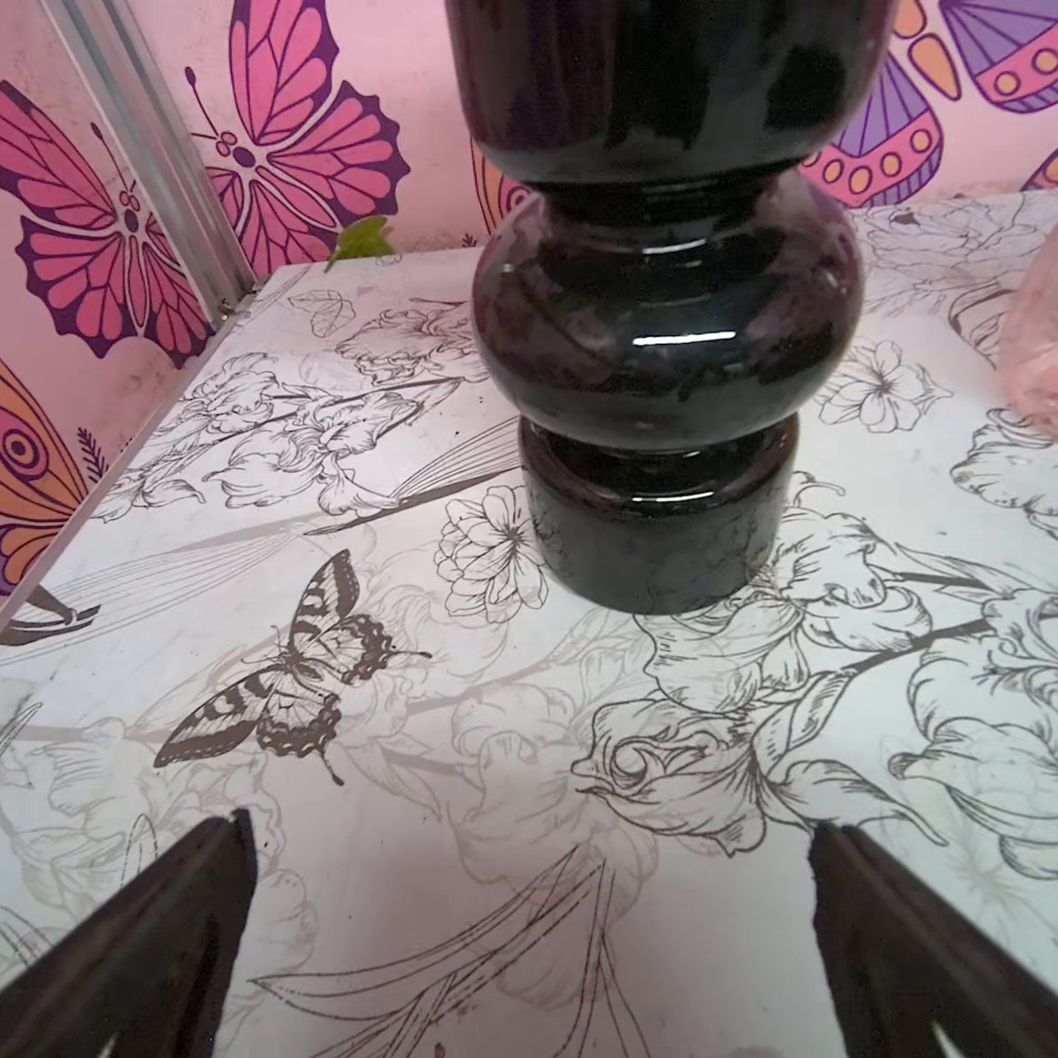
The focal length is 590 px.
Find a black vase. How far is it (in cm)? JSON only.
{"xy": [668, 280], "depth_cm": 13.4}
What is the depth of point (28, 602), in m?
0.253
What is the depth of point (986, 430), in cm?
23.6
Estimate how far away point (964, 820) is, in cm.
15.2
